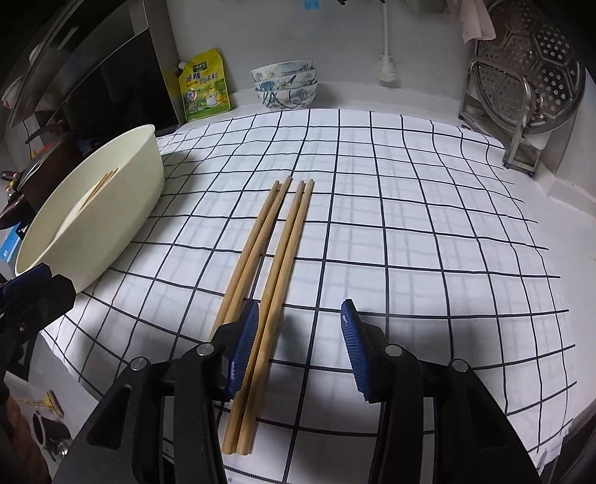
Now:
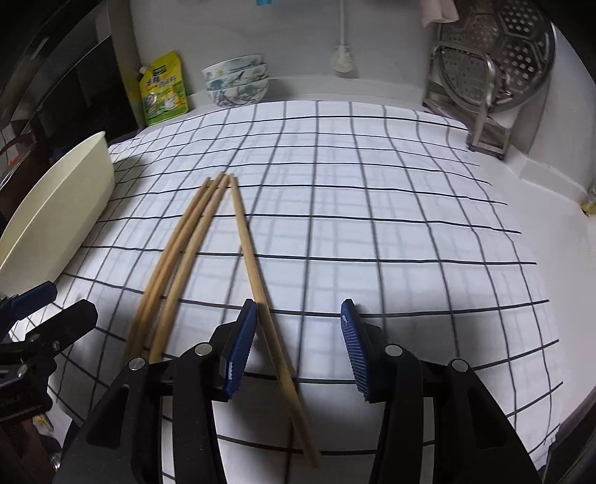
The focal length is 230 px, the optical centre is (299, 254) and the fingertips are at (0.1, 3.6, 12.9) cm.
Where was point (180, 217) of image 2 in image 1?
[254, 219]
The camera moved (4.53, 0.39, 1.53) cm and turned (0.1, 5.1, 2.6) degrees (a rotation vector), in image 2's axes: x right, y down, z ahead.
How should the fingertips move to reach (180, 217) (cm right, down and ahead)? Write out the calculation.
Match in image 1: (254, 219)
Lens distortion: too large to triangulate
Depth by eye ≈ 18.5 cm
Right of the camera ≈ -10.7 cm
Down from the camera ≈ -3.3 cm
From the fingertips = (right, down, depth) - fingertips = (-10.7, -3.3, 18.5) - (0.1, 3.6, 12.9) = (-10.8, -6.9, 5.6) cm
Between the fingers? no
